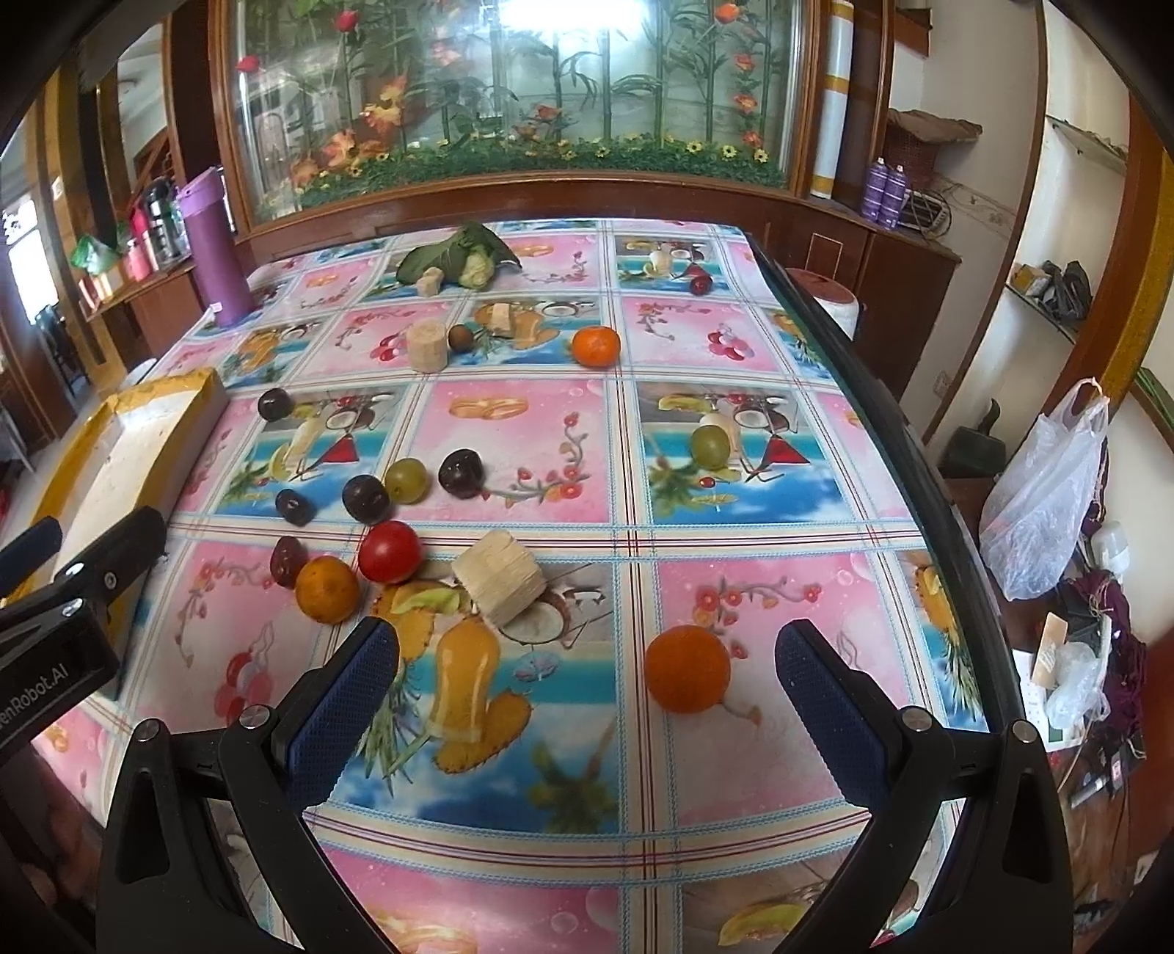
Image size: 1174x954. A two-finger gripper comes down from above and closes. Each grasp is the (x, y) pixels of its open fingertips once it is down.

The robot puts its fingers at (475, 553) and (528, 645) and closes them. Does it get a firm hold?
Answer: Yes

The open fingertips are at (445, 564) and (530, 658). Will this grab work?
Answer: Yes

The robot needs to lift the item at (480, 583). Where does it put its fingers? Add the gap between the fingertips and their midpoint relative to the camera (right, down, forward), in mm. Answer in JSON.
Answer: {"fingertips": [[455, 630], [545, 561]], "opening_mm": 52, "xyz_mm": [-36, 46, 193]}

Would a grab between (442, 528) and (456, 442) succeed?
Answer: Yes

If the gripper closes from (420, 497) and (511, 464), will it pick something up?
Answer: No

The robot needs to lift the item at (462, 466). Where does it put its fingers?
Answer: [[449, 522], [471, 444]]

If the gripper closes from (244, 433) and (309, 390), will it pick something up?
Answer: Yes

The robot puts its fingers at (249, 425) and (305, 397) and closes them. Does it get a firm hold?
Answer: Yes

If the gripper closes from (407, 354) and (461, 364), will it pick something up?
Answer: Yes

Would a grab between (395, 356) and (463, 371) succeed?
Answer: Yes

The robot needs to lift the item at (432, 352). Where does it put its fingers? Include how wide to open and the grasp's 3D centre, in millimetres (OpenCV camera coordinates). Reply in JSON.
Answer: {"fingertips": [[405, 360], [458, 359]], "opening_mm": 45, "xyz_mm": [-116, -99, 321]}

